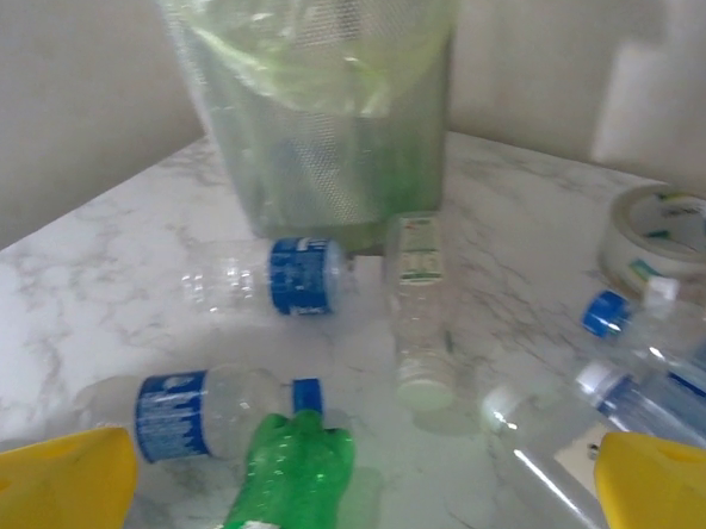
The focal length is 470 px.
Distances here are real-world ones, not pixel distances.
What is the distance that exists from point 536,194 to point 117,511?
1.570 ft

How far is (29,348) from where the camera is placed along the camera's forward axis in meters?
0.416

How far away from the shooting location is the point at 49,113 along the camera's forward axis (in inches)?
23.47

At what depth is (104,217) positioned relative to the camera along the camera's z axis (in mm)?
561

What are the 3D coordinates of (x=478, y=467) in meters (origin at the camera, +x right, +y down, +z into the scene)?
(0.079, 0.127, 0.288)

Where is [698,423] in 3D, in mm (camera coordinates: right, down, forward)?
(185, 85, 243)

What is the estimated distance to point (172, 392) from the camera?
0.290 metres

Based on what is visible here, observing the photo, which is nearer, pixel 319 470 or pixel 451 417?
pixel 319 470

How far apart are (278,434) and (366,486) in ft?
0.231

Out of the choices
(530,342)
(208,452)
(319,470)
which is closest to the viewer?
(319,470)

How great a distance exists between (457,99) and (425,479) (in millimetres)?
461

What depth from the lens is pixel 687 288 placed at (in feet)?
1.045

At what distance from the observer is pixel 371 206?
398 mm

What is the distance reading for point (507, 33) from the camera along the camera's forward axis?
49.8 centimetres

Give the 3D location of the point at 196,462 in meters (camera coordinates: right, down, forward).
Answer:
(-0.106, 0.134, 0.315)

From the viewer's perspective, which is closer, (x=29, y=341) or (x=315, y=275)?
(x=315, y=275)

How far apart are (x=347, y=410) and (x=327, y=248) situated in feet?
0.404

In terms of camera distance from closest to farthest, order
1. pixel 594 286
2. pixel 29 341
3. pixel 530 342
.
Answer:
pixel 530 342
pixel 594 286
pixel 29 341

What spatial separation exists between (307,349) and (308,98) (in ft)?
0.621

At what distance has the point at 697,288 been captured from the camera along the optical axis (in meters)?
0.313

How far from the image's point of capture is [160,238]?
0.514m

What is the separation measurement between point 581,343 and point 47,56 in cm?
66.2
